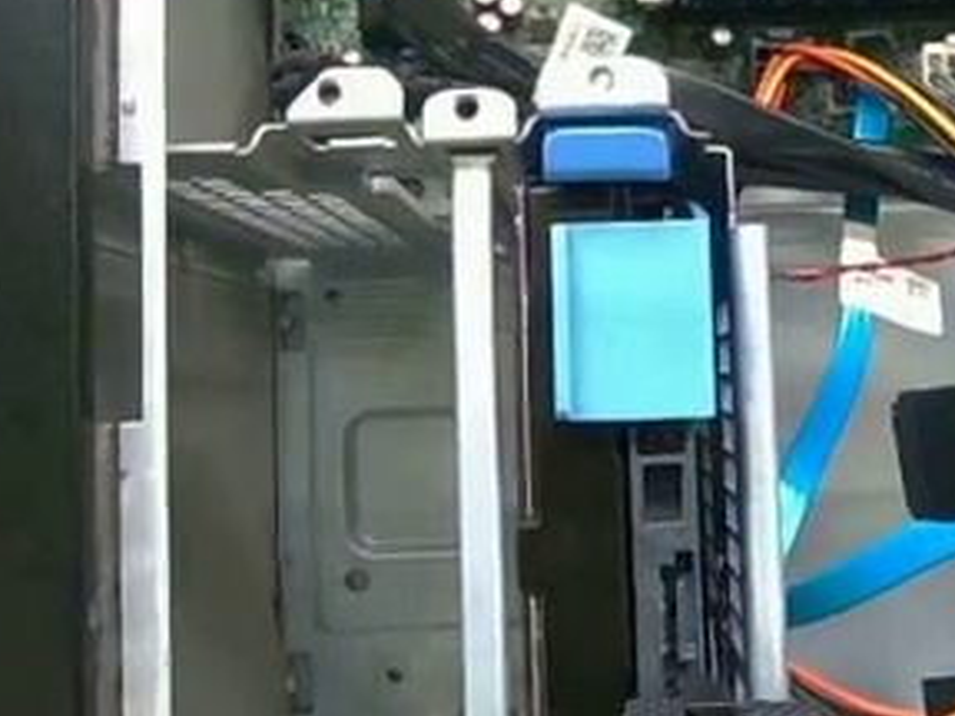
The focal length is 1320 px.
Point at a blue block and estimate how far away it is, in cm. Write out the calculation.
Position in the image: (631, 356)
Edge pixels: (633, 223), (633, 422)
Size in the image = 422 − 223 = 199 px
Physical size ≈ 2.6 cm
Distance from the camera = focal length × physical size / size in the image = 1320 × 2.6 / 199 = 17.2 cm
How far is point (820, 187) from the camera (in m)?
0.263
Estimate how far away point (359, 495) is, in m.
0.322
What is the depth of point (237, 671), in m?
0.268
